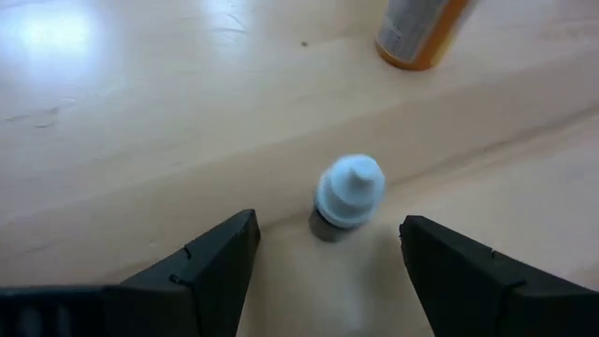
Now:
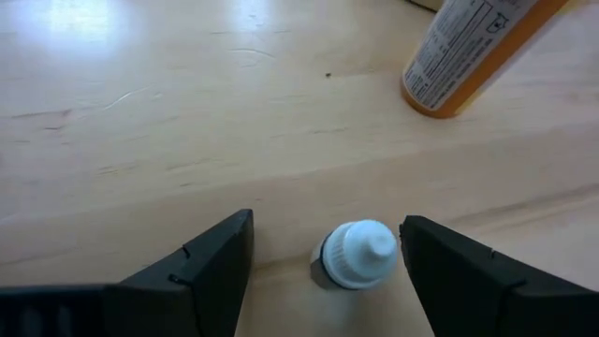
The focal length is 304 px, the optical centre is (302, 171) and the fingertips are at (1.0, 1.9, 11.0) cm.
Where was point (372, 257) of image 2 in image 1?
[359, 182]
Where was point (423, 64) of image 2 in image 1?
[392, 16]
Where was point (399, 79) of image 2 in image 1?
[373, 38]
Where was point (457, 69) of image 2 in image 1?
[424, 16]
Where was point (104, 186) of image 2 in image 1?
[100, 173]
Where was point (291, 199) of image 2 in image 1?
[284, 164]
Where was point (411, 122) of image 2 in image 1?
[389, 77]
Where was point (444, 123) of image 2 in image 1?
[422, 74]
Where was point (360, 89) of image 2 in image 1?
[337, 52]
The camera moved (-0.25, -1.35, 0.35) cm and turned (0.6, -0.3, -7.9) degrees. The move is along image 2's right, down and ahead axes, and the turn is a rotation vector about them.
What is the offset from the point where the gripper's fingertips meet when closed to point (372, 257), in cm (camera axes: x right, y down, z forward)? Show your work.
In image 1: (359, 182)
Lens distortion: small
With the camera's turn undone = (359, 182) rotated by (-0.6, 0.3, 7.9) degrees = (358, 193)
Parallax in y = 193 - 257 = -64 px
Pixels from centre = 193 - 171 = 22 px
Depth = (focal length * move down - pixels from centre * move ahead) / parallax = (304 * (-1.35) - 22 * 0.35) / (-64) = (-410.4 - 7.7) / (-64) = -418.1 / (-64) = 6.5 cm
Right of the camera = (x - centre x) * depth / focal length = (372 - 302) * 6.5 / 304 = 1.5 cm
Down from the camera = (y - centre y) * depth / focal length = (257 - 171) * 6.5 / 304 = 1.8 cm
Offset = (right, down, depth) - fingertips = (1.5, 1.8, 6.5) - (1.0, 1.9, 11.0) = (0.5, -0.1, -4.5) cm
Between the fingers? maybe
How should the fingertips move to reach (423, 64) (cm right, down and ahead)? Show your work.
In image 1: (392, 16)
Lens distortion: small
With the camera's turn undone = (392, 16) rotated by (-0.6, 0.3, 7.9) degrees = (413, 34)
Parallax in y = 34 - 64 = -30 px
Pixels from centre = 34 - 171 = -137 px
Depth = (focal length * move down - pixels from centre * move ahead) / parallax = (304 * (-1.35) - (-137) * 0.35) / (-30) = (-410.4 - (-47.95)) / (-30) = -362.45 / (-30) = 12.1 cm
Right of the camera = (x - centre x) * depth / focal length = (423 - 302) * 12.1 / 304 = 4.8 cm
Down from the camera = (y - centre y) * depth / focal length = (64 - 171) * 12.1 / 304 = -4.3 cm
Offset = (right, down, depth) - fingertips = (4.8, -4.3, 12.1) - (1.0, 1.9, 11.0) = (3.8, -6.2, 1.1) cm
Between the fingers? no
